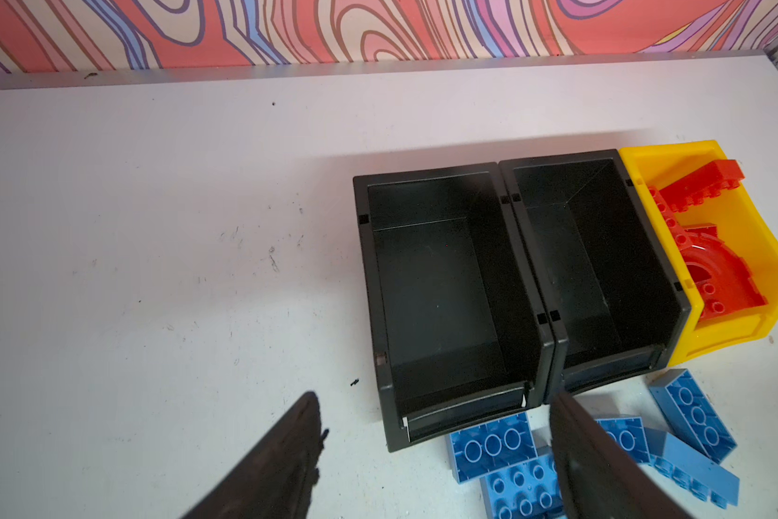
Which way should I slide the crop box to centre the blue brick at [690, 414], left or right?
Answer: right
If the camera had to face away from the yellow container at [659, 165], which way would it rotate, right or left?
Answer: left
